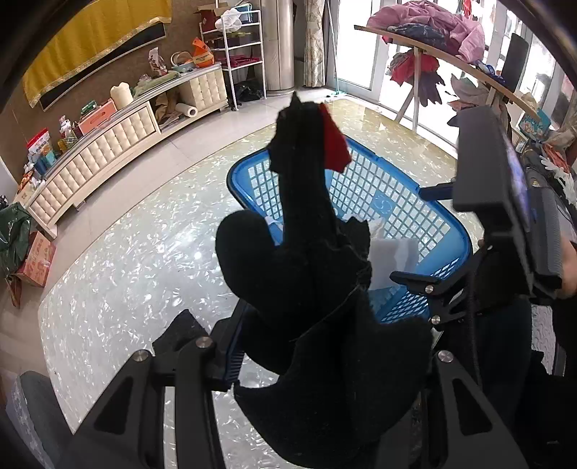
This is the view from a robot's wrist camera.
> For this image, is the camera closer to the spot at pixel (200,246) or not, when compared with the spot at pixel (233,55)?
yes
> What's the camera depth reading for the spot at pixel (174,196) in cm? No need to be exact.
41
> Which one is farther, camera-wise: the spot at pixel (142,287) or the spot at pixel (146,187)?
spot at pixel (146,187)
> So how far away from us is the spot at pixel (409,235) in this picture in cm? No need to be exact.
27
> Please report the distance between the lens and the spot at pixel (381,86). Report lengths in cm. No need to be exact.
147
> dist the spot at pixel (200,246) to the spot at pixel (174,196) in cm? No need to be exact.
16
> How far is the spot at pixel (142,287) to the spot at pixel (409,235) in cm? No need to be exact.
42
